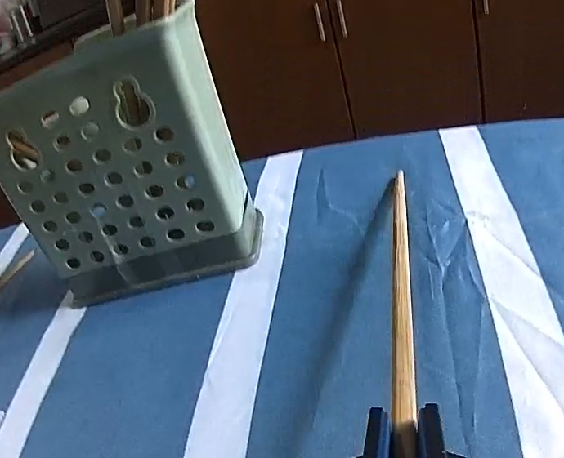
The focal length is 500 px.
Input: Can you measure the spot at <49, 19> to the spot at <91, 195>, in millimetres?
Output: It's about 1962 mm.
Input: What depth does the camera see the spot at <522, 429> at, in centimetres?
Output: Roughly 15.1 cm from the viewpoint.
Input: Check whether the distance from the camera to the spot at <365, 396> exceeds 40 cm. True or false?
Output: False.
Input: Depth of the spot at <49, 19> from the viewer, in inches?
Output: That's 70.4 in.
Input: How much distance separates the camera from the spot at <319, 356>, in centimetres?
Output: Somewhere near 21.1 cm.
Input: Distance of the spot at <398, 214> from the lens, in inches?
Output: About 10.5 in from the camera.
